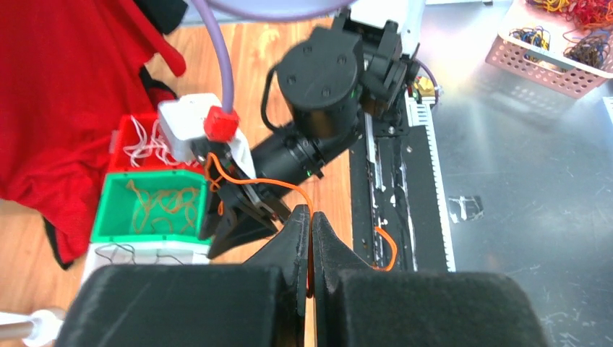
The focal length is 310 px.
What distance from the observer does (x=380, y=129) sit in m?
0.62

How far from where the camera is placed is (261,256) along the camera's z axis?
0.09 m

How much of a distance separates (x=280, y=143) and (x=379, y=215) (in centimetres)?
33.1

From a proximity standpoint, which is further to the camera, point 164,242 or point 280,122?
point 280,122

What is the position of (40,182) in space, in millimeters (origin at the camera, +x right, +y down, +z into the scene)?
(-498, 11, 565)

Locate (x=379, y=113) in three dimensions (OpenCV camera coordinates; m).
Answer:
(0.068, -0.063, 0.312)

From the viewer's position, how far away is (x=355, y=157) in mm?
609

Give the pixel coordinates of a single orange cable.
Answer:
(269, 181)

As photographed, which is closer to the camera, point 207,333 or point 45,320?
point 207,333

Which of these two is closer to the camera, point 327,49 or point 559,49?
point 327,49

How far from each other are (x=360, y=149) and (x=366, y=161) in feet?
0.10

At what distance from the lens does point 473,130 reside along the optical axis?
0.60 meters

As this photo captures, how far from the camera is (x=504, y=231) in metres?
0.53

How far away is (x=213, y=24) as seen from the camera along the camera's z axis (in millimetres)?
187

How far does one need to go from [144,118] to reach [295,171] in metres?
0.43

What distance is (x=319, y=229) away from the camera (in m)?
0.11

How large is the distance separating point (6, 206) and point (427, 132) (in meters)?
0.85

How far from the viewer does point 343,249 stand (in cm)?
9.5
